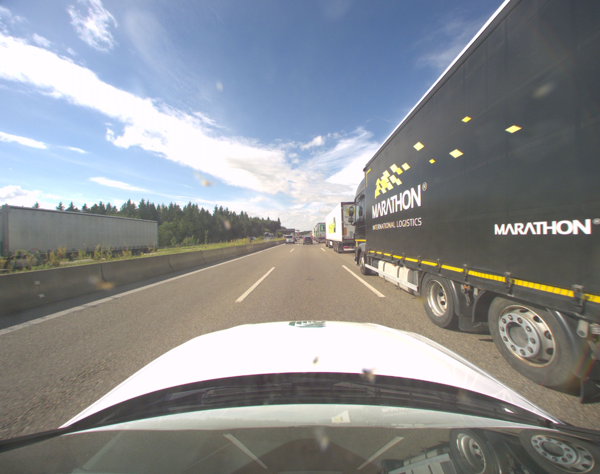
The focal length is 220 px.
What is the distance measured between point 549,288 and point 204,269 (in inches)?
465

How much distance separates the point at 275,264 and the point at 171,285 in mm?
5591

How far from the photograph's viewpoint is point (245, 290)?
6.56 metres

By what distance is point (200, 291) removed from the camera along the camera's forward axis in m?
6.48

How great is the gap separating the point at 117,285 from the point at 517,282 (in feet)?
32.9

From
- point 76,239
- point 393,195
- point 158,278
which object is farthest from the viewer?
point 76,239

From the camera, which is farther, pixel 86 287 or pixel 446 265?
pixel 86 287

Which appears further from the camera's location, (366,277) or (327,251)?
(327,251)

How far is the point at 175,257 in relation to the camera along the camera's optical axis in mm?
11446

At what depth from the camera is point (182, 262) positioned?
11.9 m

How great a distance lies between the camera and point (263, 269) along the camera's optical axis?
10613 mm

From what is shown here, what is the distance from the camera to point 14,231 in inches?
544

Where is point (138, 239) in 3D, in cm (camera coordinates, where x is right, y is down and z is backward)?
(-1770, 44, -2396)

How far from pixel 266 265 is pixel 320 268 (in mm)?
3138

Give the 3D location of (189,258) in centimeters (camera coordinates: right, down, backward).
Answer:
(-649, 129, -1264)

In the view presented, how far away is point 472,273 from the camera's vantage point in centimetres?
297

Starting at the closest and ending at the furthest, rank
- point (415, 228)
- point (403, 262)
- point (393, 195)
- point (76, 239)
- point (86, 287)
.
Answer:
point (415, 228), point (403, 262), point (393, 195), point (86, 287), point (76, 239)

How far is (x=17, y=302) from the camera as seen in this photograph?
5.08 m

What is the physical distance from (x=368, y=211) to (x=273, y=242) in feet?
124

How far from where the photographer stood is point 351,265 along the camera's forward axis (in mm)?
11503

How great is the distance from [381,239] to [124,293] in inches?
292

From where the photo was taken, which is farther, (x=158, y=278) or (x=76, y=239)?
(x=76, y=239)

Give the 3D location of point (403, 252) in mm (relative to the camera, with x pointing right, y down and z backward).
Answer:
(2176, 365, -4922)
